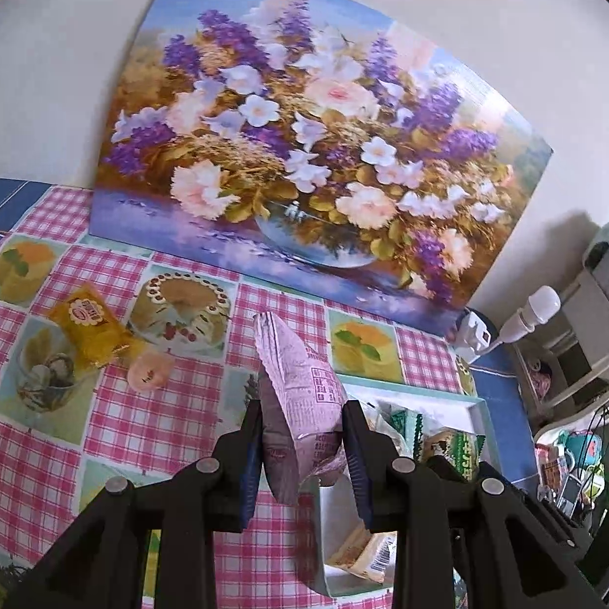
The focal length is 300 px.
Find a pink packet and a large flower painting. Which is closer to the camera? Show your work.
Pink packet: at (301, 392), depth ≈ 10.9 cm
Large flower painting: at (298, 141), depth ≈ 30.0 cm
Compare the depths: 10.9 < 30.0
Answer: pink packet
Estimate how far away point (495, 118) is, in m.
0.271
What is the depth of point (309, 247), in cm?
38.6
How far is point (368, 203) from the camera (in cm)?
35.3
